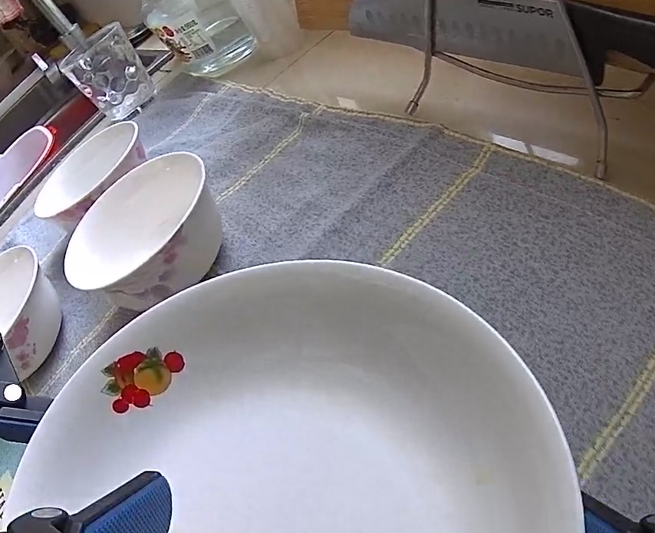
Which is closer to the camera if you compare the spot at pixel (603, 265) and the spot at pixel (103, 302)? spot at pixel (603, 265)
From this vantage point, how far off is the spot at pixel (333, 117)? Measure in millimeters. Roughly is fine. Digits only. 416
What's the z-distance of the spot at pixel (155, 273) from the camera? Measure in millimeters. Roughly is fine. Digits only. 313
